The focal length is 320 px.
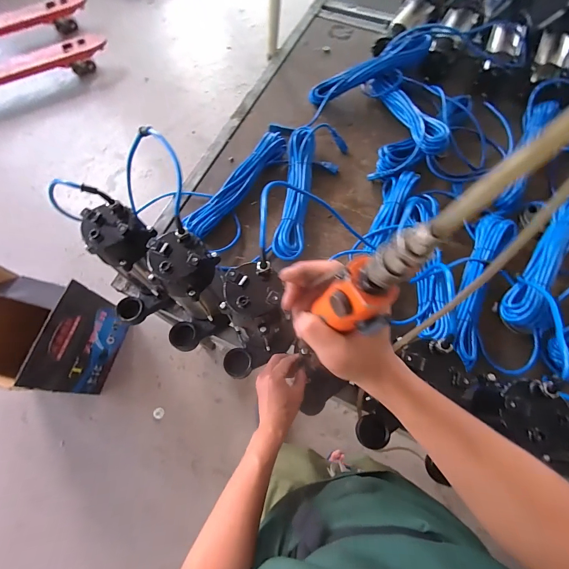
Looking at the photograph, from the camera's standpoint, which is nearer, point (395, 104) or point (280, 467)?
point (280, 467)

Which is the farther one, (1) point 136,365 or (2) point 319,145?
(1) point 136,365

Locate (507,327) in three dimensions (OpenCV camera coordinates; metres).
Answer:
(0.453, 0.087, 0.650)

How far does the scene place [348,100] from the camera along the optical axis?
0.929m

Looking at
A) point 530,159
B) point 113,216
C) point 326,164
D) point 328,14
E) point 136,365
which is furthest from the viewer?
point 136,365

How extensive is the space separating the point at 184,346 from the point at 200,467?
932 mm

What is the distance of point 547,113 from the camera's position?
80.9 cm

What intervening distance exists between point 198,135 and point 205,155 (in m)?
1.403

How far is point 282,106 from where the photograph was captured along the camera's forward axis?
0.901m

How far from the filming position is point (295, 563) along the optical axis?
0.329 metres

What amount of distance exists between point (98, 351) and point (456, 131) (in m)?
1.481

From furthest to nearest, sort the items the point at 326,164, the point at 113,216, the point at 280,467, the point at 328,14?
the point at 328,14, the point at 326,164, the point at 280,467, the point at 113,216

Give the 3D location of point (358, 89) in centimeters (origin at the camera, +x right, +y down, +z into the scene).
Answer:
(21.6, -57.5, 92.9)

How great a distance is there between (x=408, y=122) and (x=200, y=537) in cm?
95.0

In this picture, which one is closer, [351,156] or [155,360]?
[351,156]

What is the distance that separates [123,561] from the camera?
1262mm

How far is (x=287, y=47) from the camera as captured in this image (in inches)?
40.28

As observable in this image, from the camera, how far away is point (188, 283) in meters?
0.483

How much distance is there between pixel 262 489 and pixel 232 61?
2.688 meters

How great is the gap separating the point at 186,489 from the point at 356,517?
115.1 cm

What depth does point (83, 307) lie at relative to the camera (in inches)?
46.11

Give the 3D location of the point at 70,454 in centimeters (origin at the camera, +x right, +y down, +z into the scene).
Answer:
(-88.9, 70.6, 130.6)

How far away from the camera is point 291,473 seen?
1.839 ft
